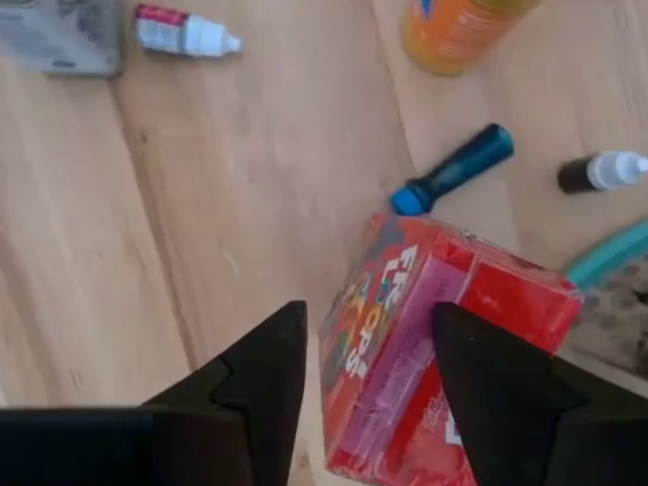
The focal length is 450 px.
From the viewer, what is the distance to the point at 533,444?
0.203ft

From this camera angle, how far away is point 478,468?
0.081 m

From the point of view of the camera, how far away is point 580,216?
23.9 centimetres

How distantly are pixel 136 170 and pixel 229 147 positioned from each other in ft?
0.157

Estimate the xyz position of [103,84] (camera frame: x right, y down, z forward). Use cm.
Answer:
(-11.0, -7.9, 22.2)

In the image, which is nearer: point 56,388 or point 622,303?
point 622,303

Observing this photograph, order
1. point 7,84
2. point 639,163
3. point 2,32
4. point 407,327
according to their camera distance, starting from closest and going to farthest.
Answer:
1. point 407,327
2. point 2,32
3. point 639,163
4. point 7,84

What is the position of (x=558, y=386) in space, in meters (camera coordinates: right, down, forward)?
(0.034, 0.021, 0.062)

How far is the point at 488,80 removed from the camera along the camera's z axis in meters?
0.233

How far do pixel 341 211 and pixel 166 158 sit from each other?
0.093 meters

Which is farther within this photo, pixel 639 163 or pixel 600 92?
pixel 600 92

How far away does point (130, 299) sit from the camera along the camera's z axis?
0.226 metres

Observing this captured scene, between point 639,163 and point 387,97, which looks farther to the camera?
point 387,97

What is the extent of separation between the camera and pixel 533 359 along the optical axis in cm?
7.2

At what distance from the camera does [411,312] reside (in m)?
0.111

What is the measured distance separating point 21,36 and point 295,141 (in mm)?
119

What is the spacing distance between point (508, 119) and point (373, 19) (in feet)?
0.291

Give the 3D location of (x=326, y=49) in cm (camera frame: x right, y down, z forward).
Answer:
(0.1, -9.9, 22.8)

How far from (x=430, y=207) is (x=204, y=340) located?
0.440 ft

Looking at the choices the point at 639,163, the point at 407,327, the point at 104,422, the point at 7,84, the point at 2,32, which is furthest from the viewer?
the point at 7,84

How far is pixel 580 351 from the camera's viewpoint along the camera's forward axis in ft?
0.663

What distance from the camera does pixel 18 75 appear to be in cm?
21.9
